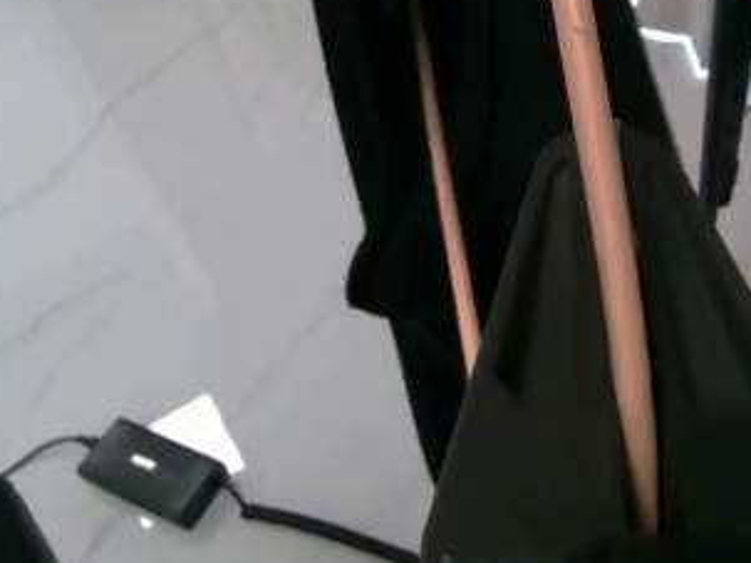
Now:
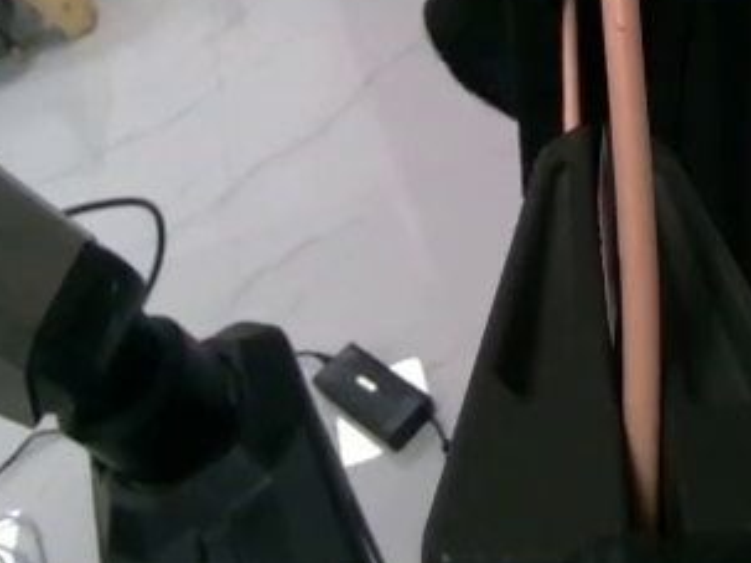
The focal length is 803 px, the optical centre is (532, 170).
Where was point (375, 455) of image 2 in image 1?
[165, 538]
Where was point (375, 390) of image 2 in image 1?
[154, 467]
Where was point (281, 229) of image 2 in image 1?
[17, 298]
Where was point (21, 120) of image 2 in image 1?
out of view
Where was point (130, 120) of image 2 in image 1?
out of view
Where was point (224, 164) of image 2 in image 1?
out of view
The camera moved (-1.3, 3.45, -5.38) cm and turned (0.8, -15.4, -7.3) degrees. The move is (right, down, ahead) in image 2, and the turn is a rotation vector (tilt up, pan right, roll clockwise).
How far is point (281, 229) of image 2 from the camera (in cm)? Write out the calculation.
In image 1: (17, 298)
Lens distortion: too large to triangulate
Estimated depth ~ 160.4 cm
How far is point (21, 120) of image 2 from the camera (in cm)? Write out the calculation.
In image 1: out of view, so can't triangulate
Estimated depth ~ 211.8 cm
